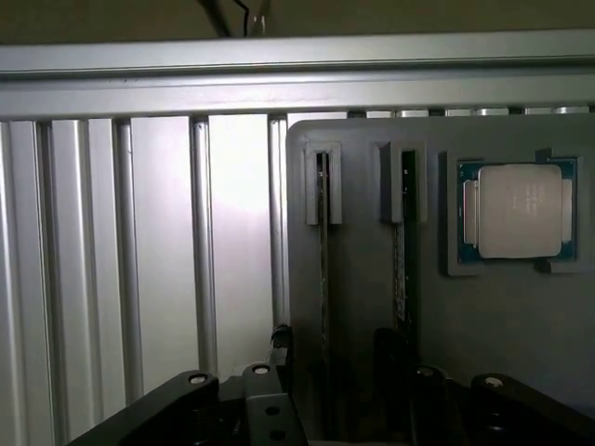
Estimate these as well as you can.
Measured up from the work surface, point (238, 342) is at 0 mm.
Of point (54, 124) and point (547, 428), point (54, 124) is lower.
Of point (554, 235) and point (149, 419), point (149, 419) is higher.
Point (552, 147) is 19 mm above the work surface.
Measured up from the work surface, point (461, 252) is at 22 mm.
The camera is 187 mm above the work surface.
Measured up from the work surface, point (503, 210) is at 25 mm.
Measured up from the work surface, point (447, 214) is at 21 mm.
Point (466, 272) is 21 mm above the work surface.
